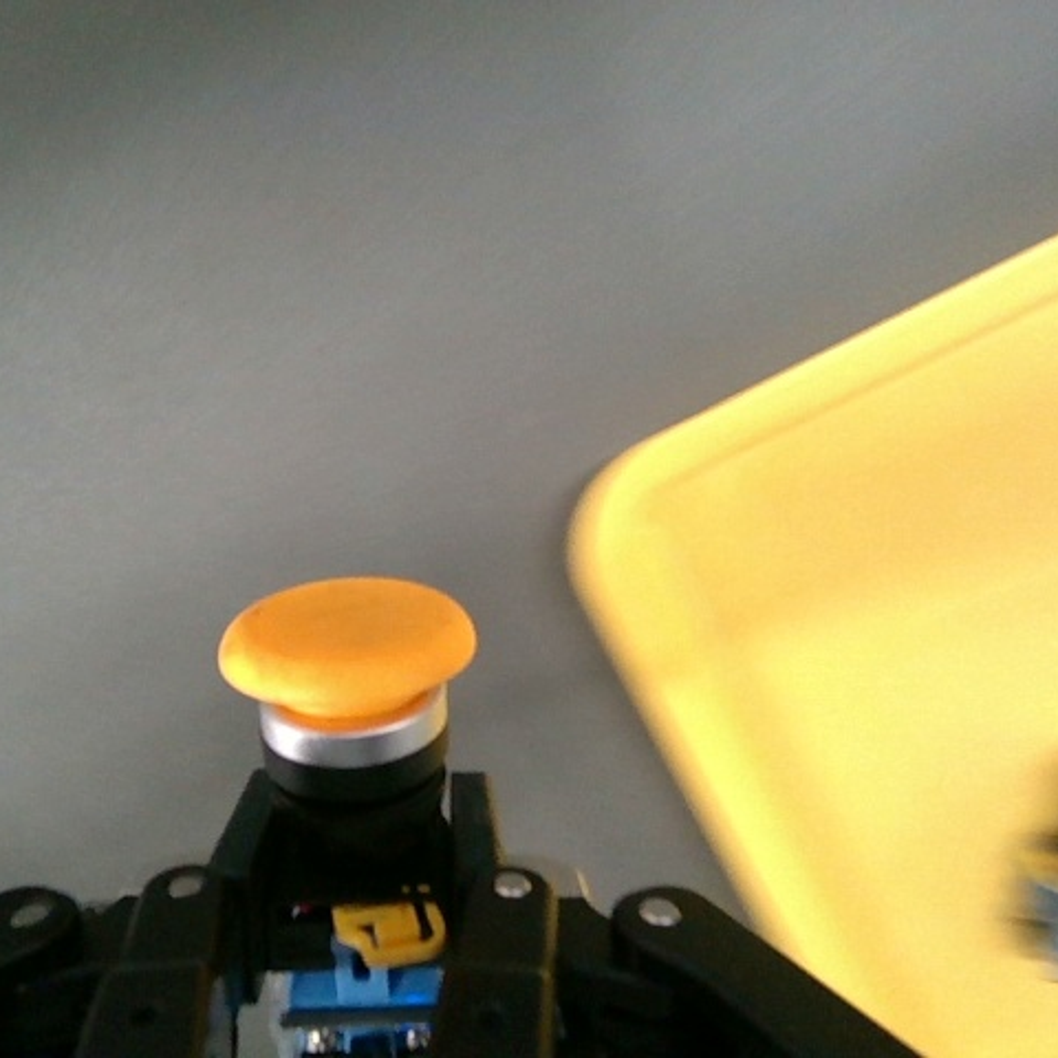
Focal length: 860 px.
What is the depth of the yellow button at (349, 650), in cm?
12.8
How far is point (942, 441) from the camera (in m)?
0.264
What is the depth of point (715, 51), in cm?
24.3
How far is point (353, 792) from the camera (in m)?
0.121
